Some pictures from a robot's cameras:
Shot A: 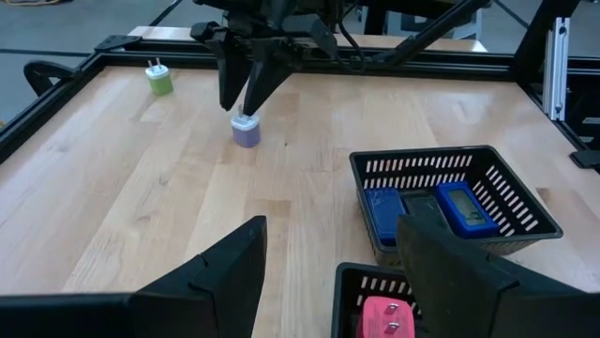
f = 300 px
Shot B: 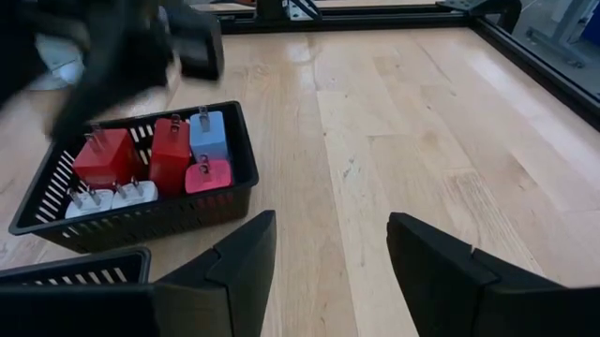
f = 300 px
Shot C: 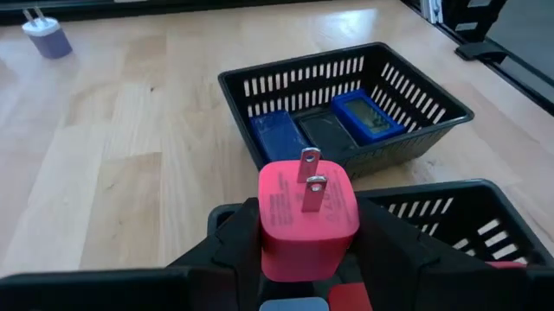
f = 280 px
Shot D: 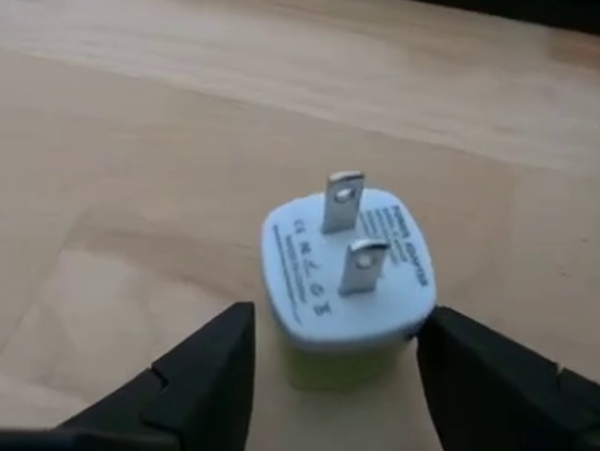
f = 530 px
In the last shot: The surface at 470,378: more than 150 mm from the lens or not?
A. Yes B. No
B
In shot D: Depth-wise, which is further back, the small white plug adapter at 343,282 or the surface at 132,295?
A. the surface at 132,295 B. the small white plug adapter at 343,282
A
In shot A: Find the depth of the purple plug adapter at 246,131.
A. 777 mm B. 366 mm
B
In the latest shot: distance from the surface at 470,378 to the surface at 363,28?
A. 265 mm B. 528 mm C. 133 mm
C
